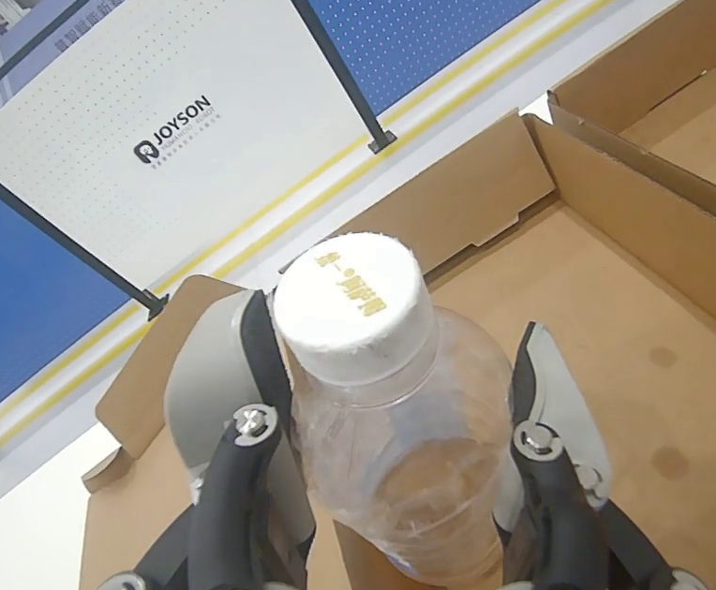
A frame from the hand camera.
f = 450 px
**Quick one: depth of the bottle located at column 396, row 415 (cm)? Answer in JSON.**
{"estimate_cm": 11}

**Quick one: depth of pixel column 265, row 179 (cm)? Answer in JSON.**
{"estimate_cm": 231}

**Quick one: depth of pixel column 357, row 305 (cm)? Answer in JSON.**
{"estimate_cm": 9}

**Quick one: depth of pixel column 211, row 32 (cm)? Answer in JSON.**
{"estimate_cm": 190}

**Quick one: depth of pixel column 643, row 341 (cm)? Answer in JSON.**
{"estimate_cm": 23}

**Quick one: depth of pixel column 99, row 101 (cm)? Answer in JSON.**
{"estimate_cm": 193}

